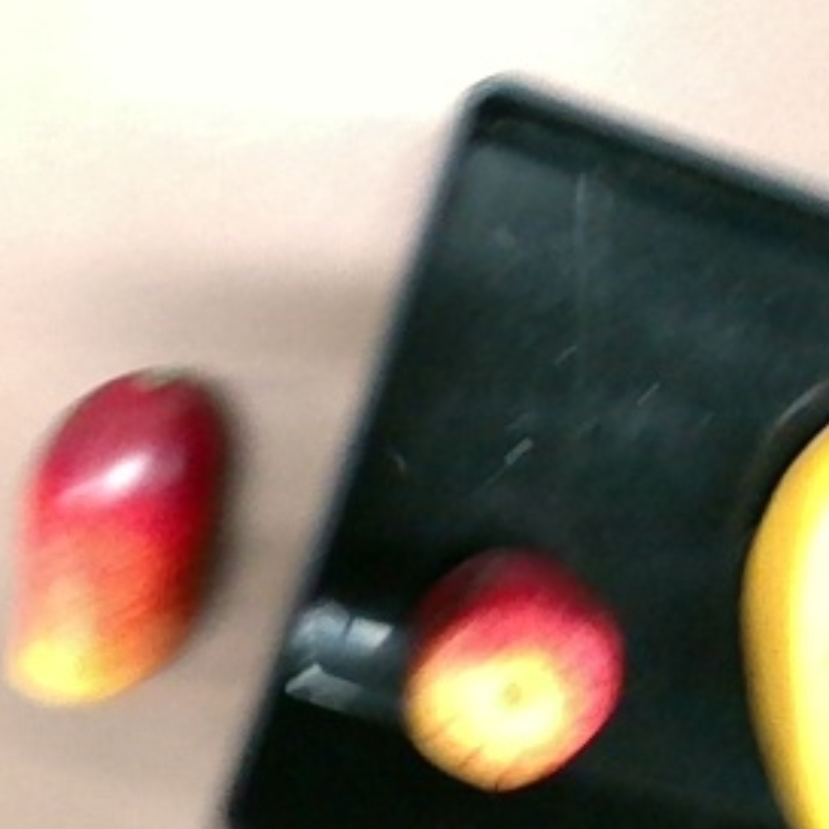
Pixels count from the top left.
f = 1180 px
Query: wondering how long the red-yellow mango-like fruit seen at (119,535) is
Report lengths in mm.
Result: about 110 millimeters
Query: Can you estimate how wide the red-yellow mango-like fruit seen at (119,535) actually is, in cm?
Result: about 6.4 centimeters
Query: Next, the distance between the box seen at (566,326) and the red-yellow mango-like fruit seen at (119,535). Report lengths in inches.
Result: about 6.6 inches
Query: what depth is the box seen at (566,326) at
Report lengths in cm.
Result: about 41.0 centimeters
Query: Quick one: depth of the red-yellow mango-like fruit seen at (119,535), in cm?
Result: about 37.3 centimeters
